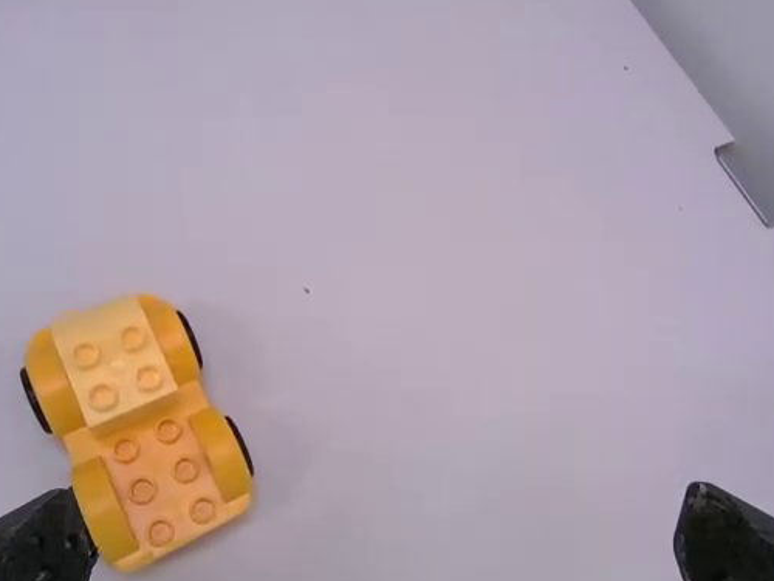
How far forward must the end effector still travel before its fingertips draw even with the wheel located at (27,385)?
107 mm
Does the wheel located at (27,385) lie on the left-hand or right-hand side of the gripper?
left
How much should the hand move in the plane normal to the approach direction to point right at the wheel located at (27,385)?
left 125 mm; down 47 mm
